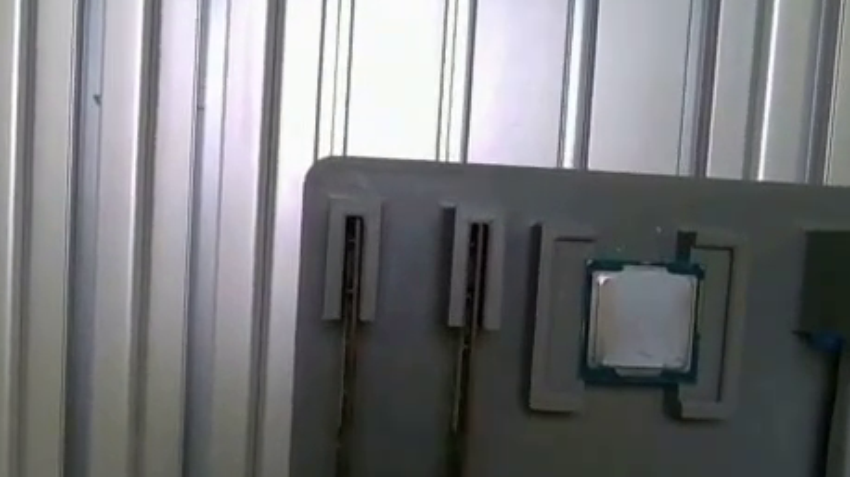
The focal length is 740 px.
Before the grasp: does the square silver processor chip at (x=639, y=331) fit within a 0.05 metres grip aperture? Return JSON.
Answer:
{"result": true}
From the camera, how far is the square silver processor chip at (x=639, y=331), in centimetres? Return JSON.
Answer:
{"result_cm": 22.2}
